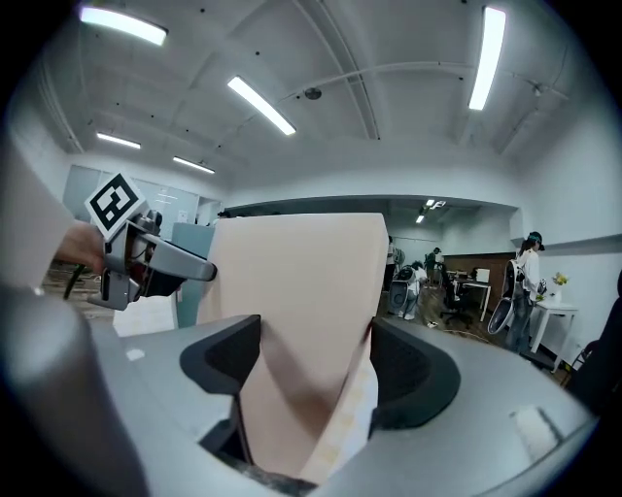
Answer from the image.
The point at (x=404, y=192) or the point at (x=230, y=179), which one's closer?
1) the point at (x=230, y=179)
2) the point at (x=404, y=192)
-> 2)
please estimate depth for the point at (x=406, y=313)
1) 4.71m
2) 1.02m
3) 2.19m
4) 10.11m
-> 3)
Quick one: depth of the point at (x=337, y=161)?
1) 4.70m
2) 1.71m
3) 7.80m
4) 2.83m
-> 4)
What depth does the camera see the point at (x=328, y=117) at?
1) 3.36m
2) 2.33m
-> 2)
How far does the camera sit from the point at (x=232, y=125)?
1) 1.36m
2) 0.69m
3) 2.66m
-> 3)
